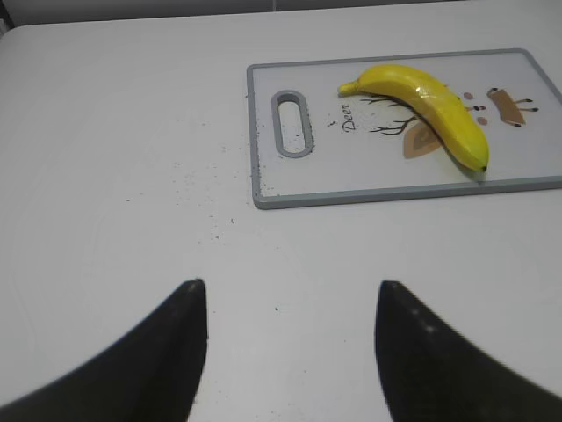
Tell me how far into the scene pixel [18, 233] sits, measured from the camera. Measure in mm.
Looks like 416mm.

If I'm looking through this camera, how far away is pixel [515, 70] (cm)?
Estimated at 53.3cm.

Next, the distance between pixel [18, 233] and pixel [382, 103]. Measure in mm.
Around 406mm, point to point.

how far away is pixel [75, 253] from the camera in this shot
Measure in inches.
Somewhere near 15.7in.

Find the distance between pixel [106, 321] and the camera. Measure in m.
About 0.356m from the camera.

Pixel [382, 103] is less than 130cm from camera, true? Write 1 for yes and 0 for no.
1

